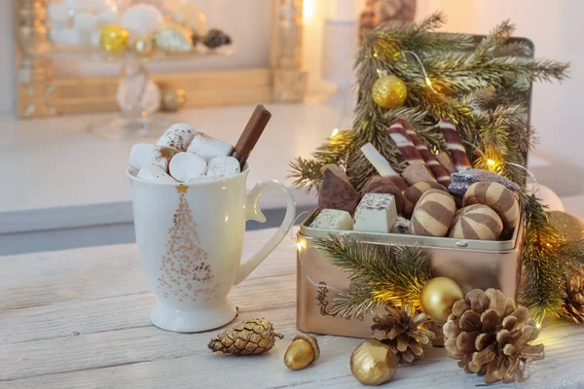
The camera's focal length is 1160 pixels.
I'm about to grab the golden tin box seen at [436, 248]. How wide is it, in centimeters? 15.3 centimeters
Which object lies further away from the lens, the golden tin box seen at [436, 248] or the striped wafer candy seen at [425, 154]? the striped wafer candy
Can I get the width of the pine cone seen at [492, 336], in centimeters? 6.4 centimeters
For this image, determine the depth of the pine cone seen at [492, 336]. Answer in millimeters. 719 millimeters
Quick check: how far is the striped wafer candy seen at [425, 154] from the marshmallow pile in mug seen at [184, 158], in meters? 0.205 meters
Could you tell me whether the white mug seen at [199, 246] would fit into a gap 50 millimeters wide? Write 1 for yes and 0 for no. 0
